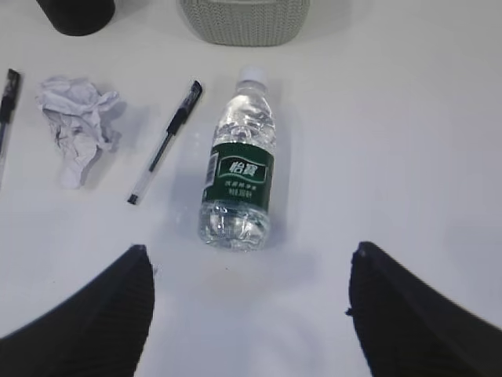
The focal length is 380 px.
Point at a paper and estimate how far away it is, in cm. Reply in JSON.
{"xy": [77, 126], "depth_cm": 36.5}
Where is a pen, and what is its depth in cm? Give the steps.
Location: (165, 142)
Edges: (130, 204), (200, 83)
Size in the image = √((200 - 130)² + (204 - 83)²) = 140 px
Physical size ≈ 15.0 cm
Distance = focal length · physical size / size in the image = 380 · 15.0 / 140 = 40.7 cm
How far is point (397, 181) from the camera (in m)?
0.379
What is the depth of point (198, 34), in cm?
45.8
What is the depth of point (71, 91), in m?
0.393
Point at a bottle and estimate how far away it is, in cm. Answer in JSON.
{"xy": [239, 176], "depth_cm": 32.4}
